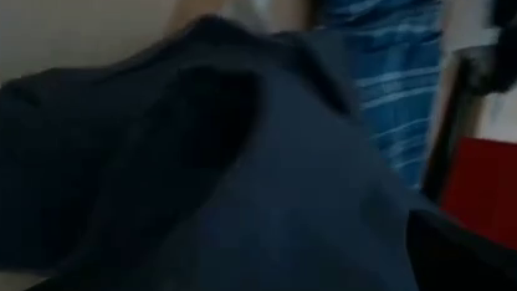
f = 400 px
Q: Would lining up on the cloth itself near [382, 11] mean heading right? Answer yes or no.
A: yes
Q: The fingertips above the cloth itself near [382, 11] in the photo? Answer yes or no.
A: no
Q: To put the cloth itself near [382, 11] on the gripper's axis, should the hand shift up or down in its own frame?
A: up
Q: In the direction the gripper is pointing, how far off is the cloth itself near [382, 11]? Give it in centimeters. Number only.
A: 23.1
